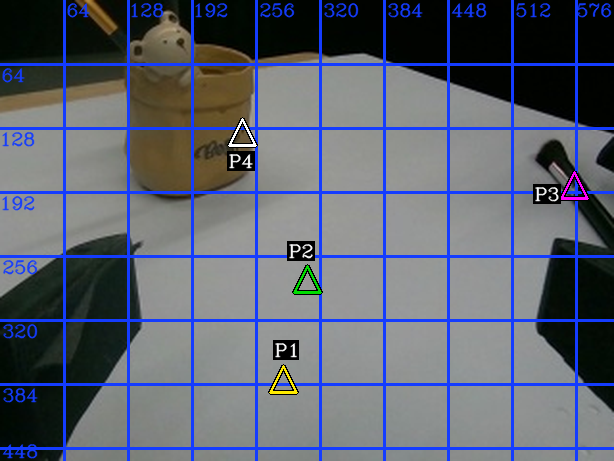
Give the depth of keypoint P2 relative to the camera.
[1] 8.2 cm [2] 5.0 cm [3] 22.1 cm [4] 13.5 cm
3
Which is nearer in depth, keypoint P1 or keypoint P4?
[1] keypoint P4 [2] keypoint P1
2
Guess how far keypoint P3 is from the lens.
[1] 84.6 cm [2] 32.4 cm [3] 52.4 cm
2
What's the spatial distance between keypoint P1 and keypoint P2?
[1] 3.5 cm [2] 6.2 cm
2
